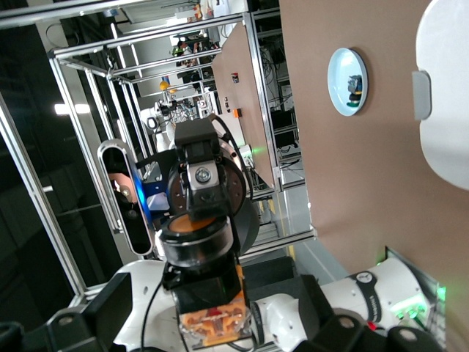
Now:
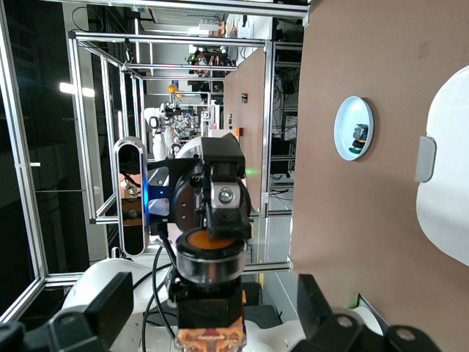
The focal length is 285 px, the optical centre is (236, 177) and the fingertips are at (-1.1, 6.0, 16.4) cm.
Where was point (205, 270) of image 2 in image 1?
[192, 252]
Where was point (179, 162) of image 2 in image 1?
[166, 154]
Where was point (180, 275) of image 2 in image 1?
[170, 263]
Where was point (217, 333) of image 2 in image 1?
[219, 311]
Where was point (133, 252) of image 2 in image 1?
[142, 251]
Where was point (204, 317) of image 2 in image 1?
[202, 298]
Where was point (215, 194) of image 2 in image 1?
[192, 176]
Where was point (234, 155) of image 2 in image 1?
[205, 133]
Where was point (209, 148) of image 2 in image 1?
[180, 132]
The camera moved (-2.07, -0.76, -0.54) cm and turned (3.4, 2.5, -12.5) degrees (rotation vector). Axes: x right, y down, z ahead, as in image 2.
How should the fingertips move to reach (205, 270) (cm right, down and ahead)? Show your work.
Match in image 1: (192, 252)
Lens distortion: small
Without the rotation = (192, 252) rotated by (-3.4, -2.5, 12.5) degrees = (161, 258)
Shift in x = 161 - 205 = -44 px
Pixels from centre = 161 - 236 = -75 px
Depth = (focal length · move right - pixels from centre · move ahead) / shift = (285 · (-2.07) - (-75) · (-0.54)) / (-44) = (-589.95 - 40.5) / (-44) = -630.45 / (-44) = 14.3 cm
Right of the camera = (x - centre x) · depth / focal length = (205 - 236) · 14.3 / 285 = -1.6 cm
Down from the camera = (y - centre y) · depth / focal length = (270 - 177) · 14.3 / 285 = 4.7 cm
From the fingertips = (right, down, depth) - fingertips = (-1.6, 4.7, 14.3) - (-1.1, 6.0, 16.4) = (-0.5, -1.3, -2.1) cm
Would closing now pinch that exact spot? maybe
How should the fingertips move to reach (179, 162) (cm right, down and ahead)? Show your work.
Match in image 1: (166, 154)
Lens distortion: small
Without the rotation = (166, 154) rotated by (-3.4, -2.5, 12.5) degrees = (158, 155)
Shift in x = 158 - 179 = -21 px
Pixels from centre = 158 - 236 = -78 px
Depth = (focal length · move right - pixels from centre · move ahead) / shift = (285 · (-2.07) - (-78) · (-0.54)) / (-21) = (-589.95 - 42.12) / (-21) = -632.07 / (-21) = 30.1 cm
Right of the camera = (x - centre x) · depth / focal length = (179 - 236) · 30.1 / 285 = -6.0 cm
Down from the camera = (y - centre y) · depth / focal length = (162 - 177) · 30.1 / 285 = -1.6 cm
From the fingertips = (right, down, depth) - fingertips = (-6.0, -1.6, 30.1) - (-1.1, 6.0, 16.4) = (-4.9, -7.6, 13.7) cm
Would closing now pinch that exact spot? no
